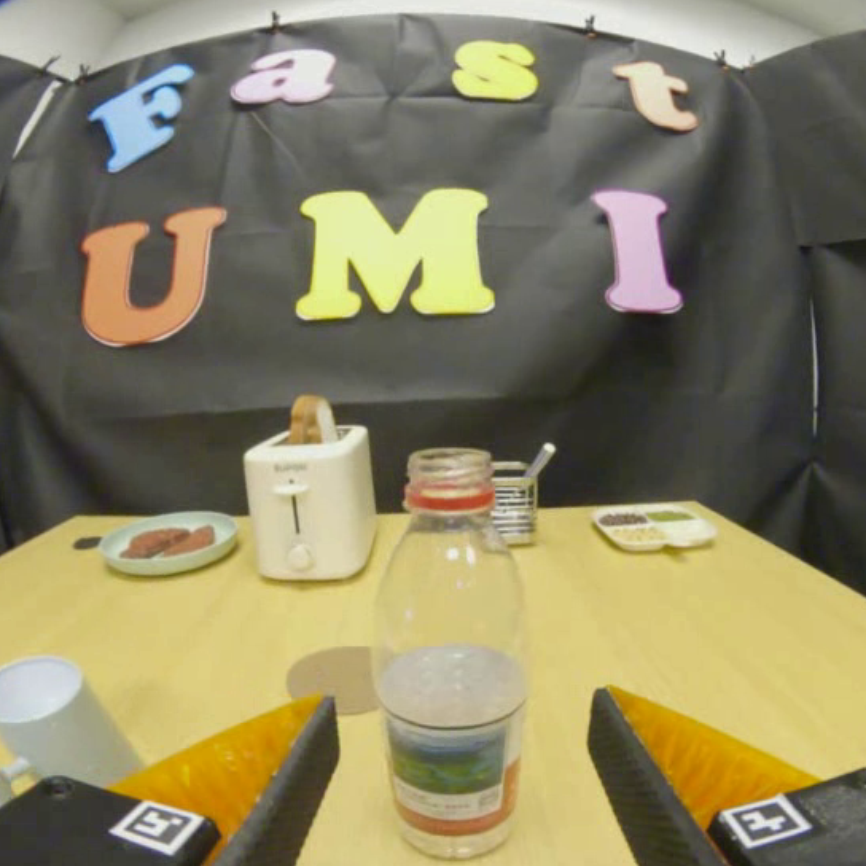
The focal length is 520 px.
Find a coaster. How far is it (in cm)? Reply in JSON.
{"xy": [335, 674], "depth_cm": 36.8}
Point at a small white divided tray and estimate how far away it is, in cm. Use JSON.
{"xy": [645, 526], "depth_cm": 66.3}
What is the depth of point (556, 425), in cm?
87.3
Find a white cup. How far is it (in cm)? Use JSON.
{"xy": [43, 713], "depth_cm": 17.3}
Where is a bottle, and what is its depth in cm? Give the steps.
Position in the image: (448, 610)
Endpoints: (374, 657), (520, 649)
Span in pixels = sqrt((520 - 374)^2 + (657 - 649)^2) = 146 px
Real span ≈ 5.1 cm
Distance = focal length * real span / span in pixels = 520 * 5.1 / 146 = 18.2 cm
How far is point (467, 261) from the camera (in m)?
0.81
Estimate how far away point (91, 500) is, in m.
0.85
